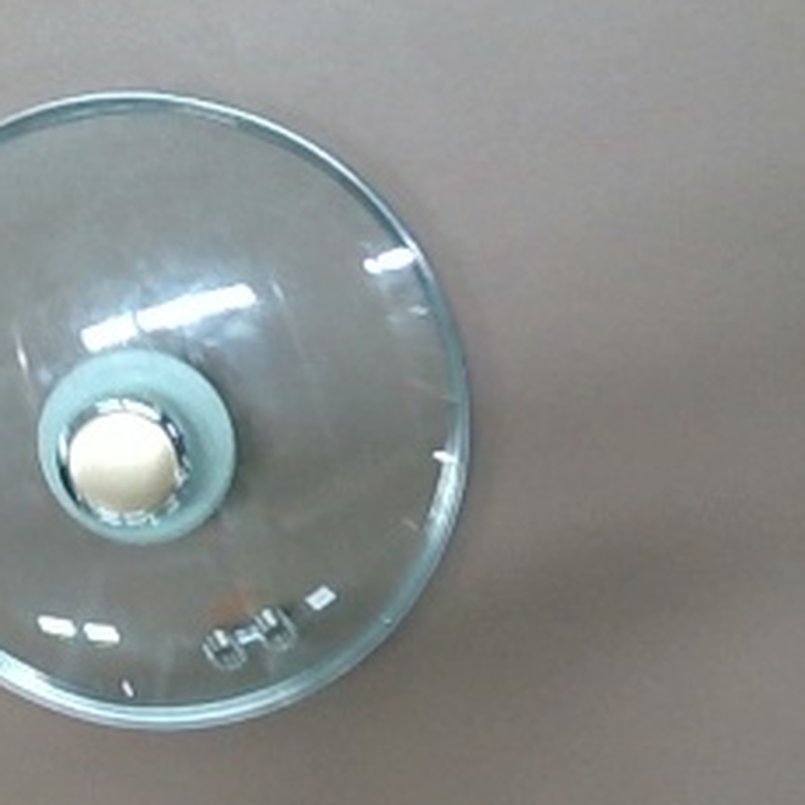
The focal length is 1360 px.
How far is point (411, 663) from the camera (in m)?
0.536
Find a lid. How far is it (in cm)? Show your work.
Pixel: (148, 365)
Endpoints: (12, 687), (289, 133)
Size in pixels = sqrt((289 - 12)**2 + (687 - 133)**2) = 619 px
Physical size ~ 23.8 cm
Distance = focal length * physical size / size in pixels = 1360 * 23.8 / 619 = 52.3 cm
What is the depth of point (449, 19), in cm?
46.4
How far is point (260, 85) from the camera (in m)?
0.473
